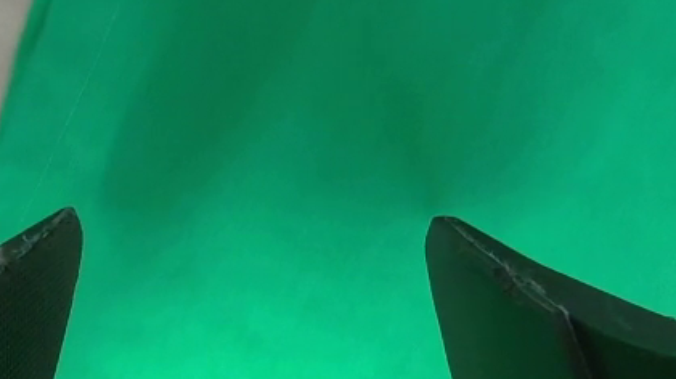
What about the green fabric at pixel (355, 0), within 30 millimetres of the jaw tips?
Nope.

